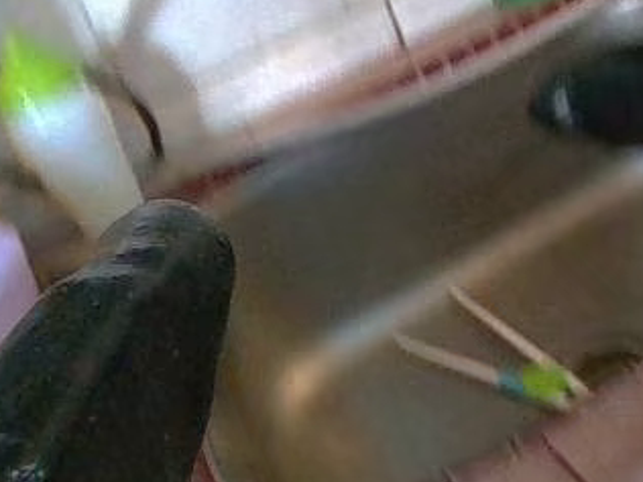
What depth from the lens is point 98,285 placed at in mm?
81

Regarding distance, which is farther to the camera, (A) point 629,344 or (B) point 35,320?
(A) point 629,344

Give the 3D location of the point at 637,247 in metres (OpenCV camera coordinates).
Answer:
(0.216, 0.004, 0.538)

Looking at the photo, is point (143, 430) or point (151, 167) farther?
point (151, 167)

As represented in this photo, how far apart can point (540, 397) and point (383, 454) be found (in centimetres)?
9.5

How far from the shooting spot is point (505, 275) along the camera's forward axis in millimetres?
561

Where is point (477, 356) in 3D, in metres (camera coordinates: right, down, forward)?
(0.098, 0.073, 0.508)

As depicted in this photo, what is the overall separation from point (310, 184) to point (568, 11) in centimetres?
21.0

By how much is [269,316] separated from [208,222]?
42.1 cm

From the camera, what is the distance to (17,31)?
0.533 metres

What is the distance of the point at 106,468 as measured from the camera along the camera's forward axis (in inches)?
2.78

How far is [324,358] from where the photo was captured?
53.7cm

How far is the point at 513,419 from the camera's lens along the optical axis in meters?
0.451

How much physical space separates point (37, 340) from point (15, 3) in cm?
50.7

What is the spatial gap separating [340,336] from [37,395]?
0.482 m

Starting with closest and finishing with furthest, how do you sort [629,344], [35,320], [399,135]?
1. [35,320]
2. [629,344]
3. [399,135]

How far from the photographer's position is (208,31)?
56.3 centimetres

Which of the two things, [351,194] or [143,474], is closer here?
[143,474]

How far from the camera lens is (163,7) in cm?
55.1

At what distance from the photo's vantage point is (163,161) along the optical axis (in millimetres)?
566

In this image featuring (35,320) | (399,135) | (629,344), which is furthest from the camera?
(399,135)

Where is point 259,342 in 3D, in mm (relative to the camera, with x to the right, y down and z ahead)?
(-37, 62, 511)

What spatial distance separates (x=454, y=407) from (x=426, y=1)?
0.993 feet
